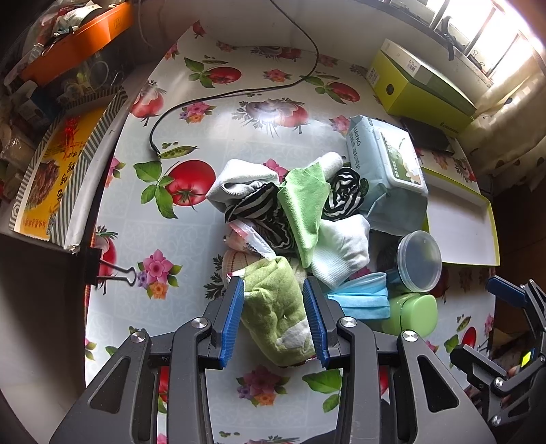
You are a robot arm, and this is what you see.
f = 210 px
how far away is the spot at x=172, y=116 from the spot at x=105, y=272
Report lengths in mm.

Around 256 mm, point to point.

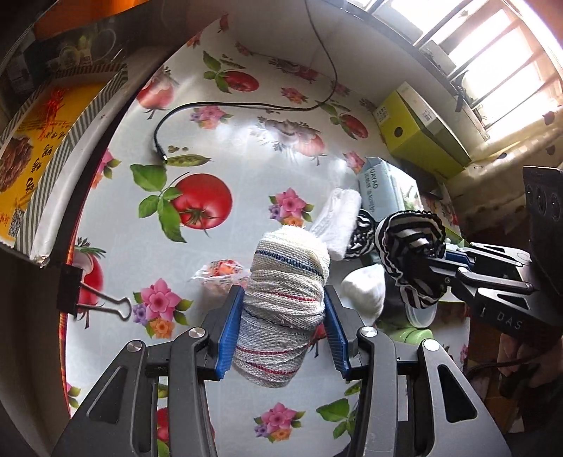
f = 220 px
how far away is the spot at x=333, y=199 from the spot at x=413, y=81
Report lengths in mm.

Around 450 mm, point to point.

